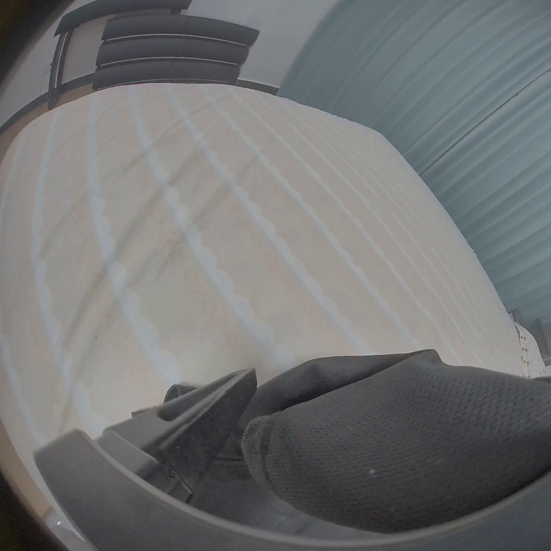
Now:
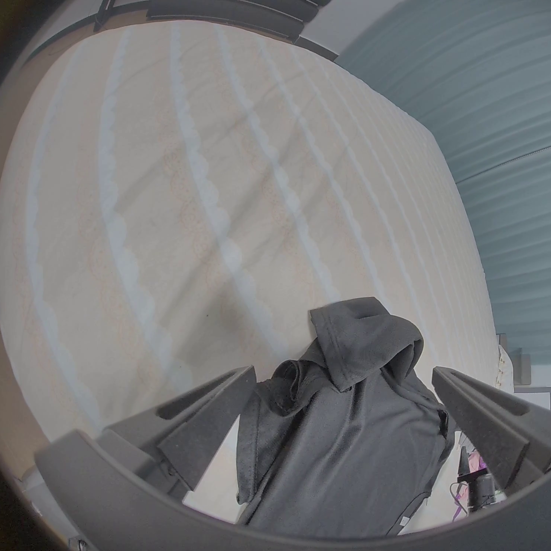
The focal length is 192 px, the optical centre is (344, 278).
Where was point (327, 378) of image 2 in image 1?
hidden
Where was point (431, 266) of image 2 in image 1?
[394, 253]
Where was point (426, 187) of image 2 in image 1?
[375, 177]
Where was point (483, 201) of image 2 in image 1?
[454, 183]
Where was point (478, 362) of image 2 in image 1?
[493, 347]
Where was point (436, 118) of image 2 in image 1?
[384, 118]
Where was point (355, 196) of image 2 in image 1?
[267, 195]
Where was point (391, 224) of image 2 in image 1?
[323, 216]
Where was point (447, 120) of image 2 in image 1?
[395, 116]
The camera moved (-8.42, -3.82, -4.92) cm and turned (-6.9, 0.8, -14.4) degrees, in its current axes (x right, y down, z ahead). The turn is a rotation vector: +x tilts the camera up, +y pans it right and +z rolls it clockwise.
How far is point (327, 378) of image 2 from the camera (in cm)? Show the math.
Match in image 1: hidden, so can't triangulate
Depth ≈ 15.1 cm
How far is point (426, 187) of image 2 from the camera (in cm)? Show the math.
Match in image 1: (375, 177)
Lens distortion: too large to triangulate
Depth ≈ 49.6 cm
